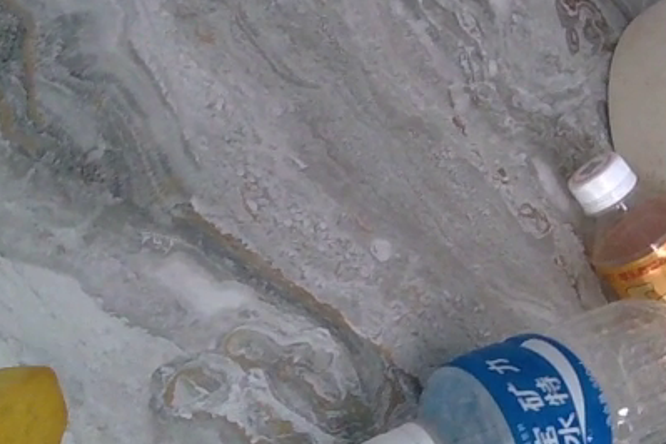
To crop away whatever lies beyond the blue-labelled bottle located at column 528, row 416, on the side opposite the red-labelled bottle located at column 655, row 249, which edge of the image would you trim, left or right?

left

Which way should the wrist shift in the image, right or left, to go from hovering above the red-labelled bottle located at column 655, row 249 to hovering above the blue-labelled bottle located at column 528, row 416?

left

